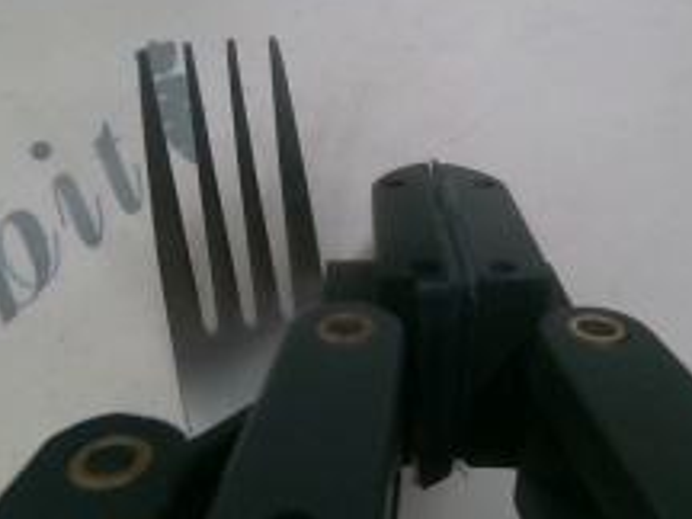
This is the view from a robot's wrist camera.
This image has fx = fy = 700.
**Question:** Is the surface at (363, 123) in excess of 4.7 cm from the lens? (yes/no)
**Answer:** yes

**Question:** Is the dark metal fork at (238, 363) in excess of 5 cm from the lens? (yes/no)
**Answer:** yes

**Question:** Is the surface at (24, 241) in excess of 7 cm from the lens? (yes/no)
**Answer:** yes

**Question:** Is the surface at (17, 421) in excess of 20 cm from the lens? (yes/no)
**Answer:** no

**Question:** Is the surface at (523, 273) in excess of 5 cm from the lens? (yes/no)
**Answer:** yes

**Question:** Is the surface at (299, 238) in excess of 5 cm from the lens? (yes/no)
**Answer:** yes

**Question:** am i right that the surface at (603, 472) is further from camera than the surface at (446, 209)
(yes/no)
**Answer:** no

